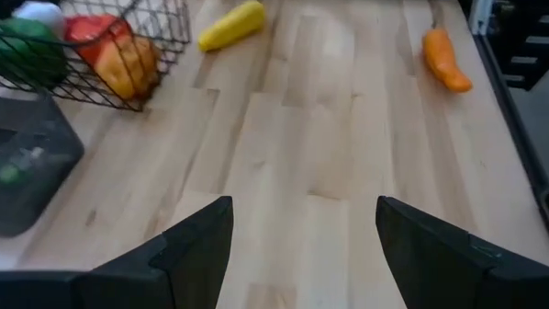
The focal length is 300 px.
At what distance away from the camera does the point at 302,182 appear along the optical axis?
1.045 ft

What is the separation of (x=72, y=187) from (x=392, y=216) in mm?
348

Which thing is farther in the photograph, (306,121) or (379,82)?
(379,82)

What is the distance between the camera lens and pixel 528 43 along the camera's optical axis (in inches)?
21.61

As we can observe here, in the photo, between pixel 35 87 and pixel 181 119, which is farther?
pixel 35 87

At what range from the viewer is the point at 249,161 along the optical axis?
0.337 m

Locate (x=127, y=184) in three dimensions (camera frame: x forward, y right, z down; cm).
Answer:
(32.6, -16.1, 3.3)

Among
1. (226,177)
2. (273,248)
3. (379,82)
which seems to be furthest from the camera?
(379,82)

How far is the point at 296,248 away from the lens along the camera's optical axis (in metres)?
0.278

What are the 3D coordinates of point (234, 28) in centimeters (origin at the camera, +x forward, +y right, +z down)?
(45.3, -6.1, -19.0)

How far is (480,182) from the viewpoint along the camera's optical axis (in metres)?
0.310

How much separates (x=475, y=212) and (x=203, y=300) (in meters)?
0.306

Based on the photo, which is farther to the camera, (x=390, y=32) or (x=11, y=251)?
(x=390, y=32)

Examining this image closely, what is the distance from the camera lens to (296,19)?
500 mm

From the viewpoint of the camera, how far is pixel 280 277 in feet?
0.865

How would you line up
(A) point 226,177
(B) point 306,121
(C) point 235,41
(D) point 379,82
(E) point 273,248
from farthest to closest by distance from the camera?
(C) point 235,41 → (D) point 379,82 → (B) point 306,121 → (A) point 226,177 → (E) point 273,248

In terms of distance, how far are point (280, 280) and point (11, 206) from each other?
0.840 ft

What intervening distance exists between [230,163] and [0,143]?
28.5cm

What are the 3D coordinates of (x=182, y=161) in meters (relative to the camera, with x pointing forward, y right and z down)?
(0.341, -0.105, 0.008)

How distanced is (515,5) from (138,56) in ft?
2.035

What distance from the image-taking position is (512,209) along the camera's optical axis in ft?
0.952

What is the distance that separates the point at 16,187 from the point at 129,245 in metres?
0.115

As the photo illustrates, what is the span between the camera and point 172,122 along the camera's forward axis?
0.376 metres
